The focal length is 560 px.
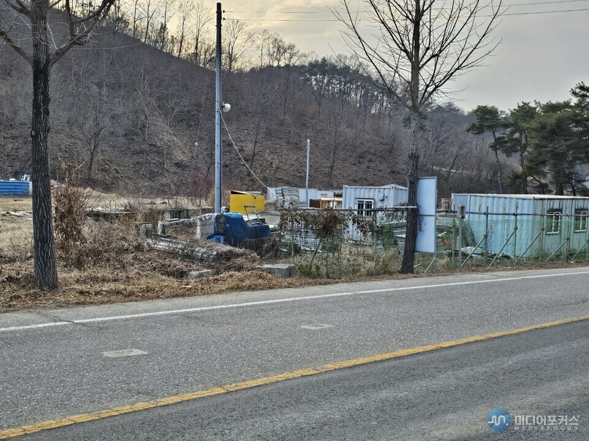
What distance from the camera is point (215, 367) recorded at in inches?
220

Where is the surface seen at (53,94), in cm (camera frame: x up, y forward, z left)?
(1231, 5503, 2357)

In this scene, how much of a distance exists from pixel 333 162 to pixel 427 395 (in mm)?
69322

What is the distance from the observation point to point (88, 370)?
534cm

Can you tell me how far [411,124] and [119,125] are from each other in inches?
1982

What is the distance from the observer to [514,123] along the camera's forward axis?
67.4 metres

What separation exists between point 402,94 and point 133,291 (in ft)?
41.2

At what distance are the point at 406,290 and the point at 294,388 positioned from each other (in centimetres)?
620

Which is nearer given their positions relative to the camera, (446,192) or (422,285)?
(422,285)

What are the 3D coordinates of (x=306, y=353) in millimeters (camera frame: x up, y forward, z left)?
(-1463, 6180, -131)

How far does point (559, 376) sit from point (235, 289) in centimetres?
611

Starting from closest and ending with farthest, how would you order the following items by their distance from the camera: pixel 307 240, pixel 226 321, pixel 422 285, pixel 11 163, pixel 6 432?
pixel 6 432 → pixel 226 321 → pixel 422 285 → pixel 307 240 → pixel 11 163

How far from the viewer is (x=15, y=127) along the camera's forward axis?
5022 cm

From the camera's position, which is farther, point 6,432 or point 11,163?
point 11,163

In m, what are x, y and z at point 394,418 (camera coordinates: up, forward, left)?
(-1.56, 4.44, -0.78)

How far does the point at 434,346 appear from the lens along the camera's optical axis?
662 cm

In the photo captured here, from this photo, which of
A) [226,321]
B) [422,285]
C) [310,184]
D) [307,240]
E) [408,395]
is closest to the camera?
[408,395]

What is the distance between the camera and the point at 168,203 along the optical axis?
26266mm

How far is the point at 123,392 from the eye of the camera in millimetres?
4781

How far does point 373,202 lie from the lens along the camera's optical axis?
31.5 m

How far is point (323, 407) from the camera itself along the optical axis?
4.62 m

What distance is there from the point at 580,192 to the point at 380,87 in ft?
148
